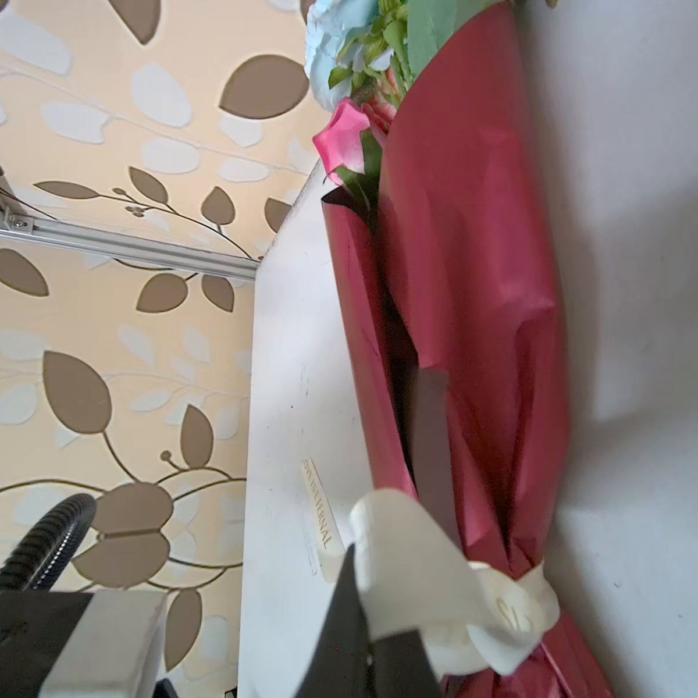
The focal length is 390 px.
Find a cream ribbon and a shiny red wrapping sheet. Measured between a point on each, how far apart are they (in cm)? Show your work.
Cream ribbon: pixel (421, 602), depth ≈ 7.3 cm
Shiny red wrapping sheet: pixel (456, 260), depth ≈ 16.9 cm
Difference in the image plane ≈ 8.3 cm
Depth difference = 16.9 − 7.3 = 9.6 cm
Total distance = √(difference in the image plane² + depth difference²) = √(8.3² + 9.6²) = 12.7 cm
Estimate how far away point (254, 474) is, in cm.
64.7
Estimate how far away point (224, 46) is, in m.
0.394
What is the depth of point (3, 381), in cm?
62.6
